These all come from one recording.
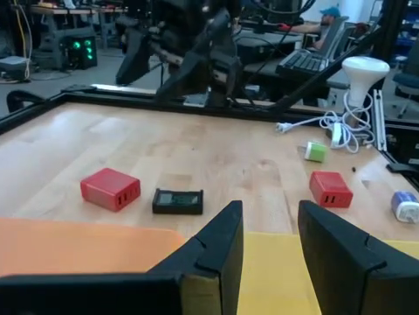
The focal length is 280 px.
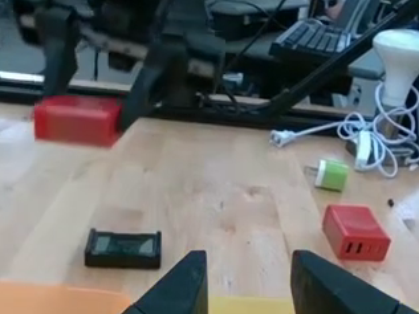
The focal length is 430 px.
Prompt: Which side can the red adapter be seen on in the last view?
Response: right

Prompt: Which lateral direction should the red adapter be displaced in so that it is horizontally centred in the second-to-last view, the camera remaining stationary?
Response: right

